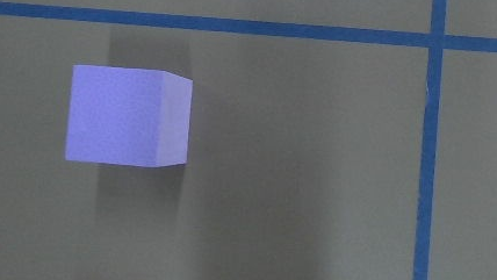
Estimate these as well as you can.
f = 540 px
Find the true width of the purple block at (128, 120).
Approximately 8.0 centimetres.
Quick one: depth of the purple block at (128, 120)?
It's about 33.7 centimetres away.
